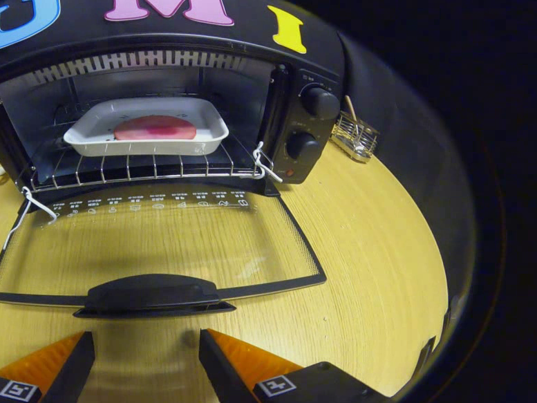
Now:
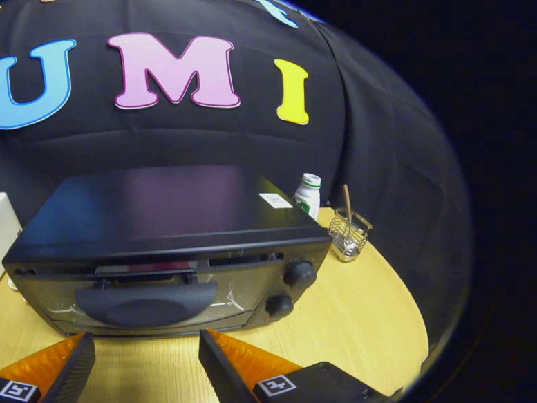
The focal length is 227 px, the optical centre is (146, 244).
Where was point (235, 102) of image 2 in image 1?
[228, 21]
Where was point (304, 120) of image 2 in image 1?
[301, 48]
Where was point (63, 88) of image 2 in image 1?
[52, 13]
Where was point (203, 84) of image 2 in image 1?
[195, 7]
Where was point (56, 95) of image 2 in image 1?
[44, 18]
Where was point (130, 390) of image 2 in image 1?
[116, 263]
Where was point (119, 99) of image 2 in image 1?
[108, 14]
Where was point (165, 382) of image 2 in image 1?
[165, 249]
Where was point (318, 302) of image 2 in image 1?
[336, 186]
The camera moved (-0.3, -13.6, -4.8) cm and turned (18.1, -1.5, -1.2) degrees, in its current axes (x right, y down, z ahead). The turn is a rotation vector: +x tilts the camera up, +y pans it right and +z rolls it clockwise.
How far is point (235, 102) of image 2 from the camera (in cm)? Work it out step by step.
Same point in image 1: (228, 21)
Lens distortion: too large to triangulate
Depth by eye ~ 50.5 cm
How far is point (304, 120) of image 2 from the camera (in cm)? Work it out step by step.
Same point in image 1: (301, 48)
Lens distortion: too large to triangulate
Depth by eye ~ 53.9 cm
